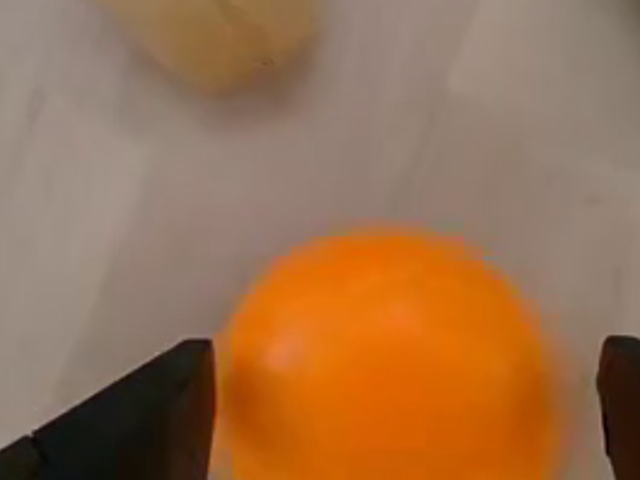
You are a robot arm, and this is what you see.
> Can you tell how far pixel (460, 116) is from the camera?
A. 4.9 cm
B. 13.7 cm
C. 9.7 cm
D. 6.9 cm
B
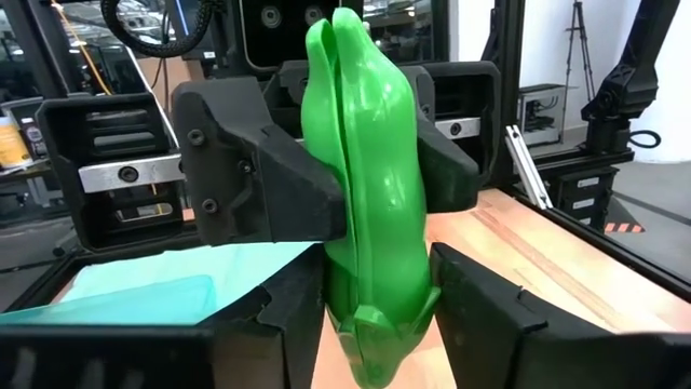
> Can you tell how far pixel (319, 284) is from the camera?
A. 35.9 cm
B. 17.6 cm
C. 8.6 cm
C
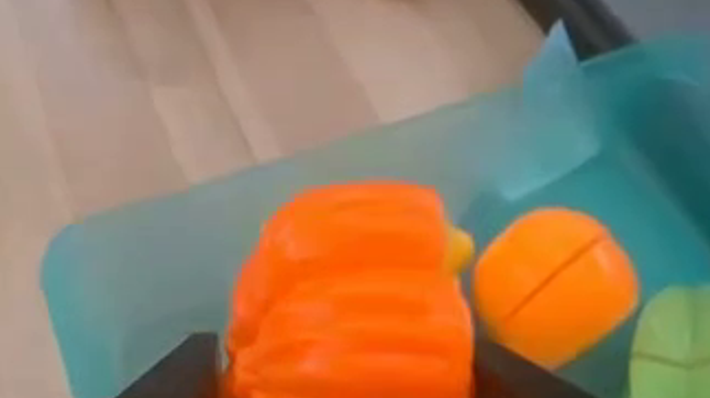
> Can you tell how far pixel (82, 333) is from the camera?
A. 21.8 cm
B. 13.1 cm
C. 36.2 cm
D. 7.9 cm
A
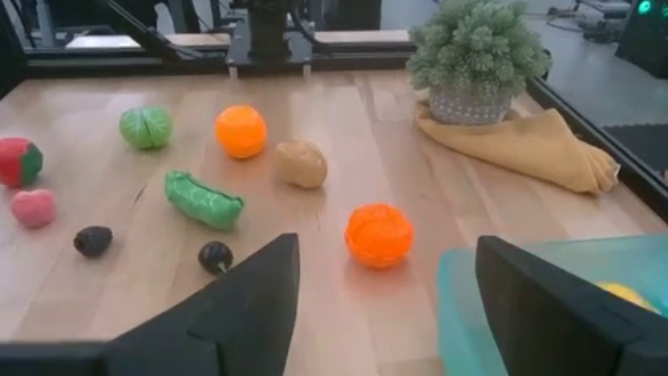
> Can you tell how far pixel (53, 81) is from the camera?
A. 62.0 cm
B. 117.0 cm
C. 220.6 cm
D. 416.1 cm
A
